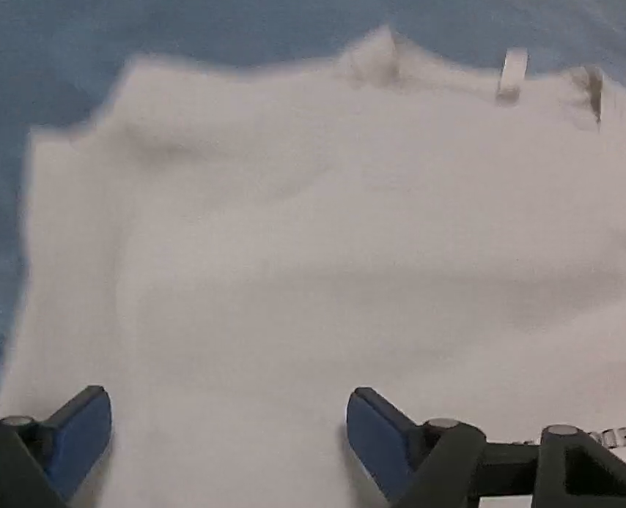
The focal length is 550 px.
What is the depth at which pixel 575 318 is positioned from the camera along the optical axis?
0.210 m

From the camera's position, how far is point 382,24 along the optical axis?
36.4cm

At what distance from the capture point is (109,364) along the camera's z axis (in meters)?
0.164

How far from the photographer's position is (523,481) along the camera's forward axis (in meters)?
0.094

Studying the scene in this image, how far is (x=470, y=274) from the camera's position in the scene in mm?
208

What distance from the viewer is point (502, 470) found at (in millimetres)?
95

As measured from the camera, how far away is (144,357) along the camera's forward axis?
0.169 metres

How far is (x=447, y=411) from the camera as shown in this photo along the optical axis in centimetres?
17.2

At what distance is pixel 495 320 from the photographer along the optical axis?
201mm
